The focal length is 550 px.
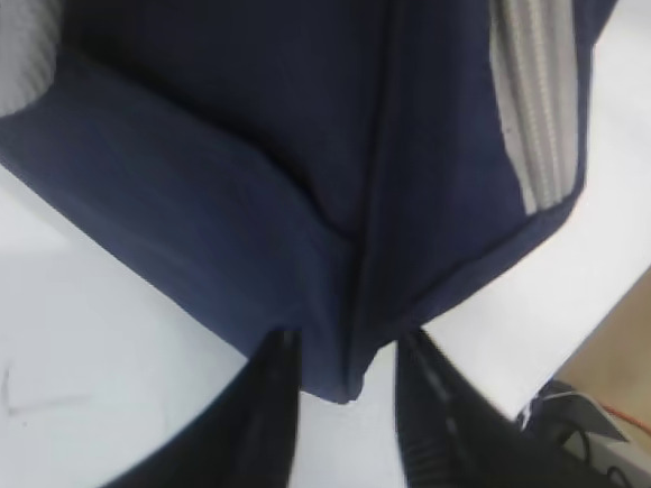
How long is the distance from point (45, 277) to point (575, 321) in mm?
243

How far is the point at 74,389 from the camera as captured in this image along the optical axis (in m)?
0.237

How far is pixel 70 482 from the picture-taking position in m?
0.229

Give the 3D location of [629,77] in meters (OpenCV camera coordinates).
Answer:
(0.166, -0.091, 0.298)

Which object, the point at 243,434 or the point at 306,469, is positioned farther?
the point at 306,469

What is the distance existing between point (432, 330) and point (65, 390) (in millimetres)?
160

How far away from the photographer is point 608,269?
10.67 inches

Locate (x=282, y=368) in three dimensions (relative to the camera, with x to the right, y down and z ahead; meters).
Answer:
(-0.008, 0.022, 0.098)

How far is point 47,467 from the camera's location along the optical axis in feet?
0.754

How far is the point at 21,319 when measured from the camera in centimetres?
24.3

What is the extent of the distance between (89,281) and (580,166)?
0.242 m

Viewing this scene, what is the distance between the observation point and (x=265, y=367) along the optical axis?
3.85 inches

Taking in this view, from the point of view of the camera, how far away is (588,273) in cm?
27.0

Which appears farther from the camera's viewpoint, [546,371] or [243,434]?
[546,371]

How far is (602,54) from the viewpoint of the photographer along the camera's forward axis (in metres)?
0.300

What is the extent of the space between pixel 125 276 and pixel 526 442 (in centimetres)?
21.0

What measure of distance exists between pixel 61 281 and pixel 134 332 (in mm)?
40

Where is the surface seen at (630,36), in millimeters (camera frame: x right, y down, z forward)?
(171, -117, 305)

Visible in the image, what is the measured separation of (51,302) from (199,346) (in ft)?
0.218

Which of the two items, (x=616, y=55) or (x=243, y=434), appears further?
(x=616, y=55)

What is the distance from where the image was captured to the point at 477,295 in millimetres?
262
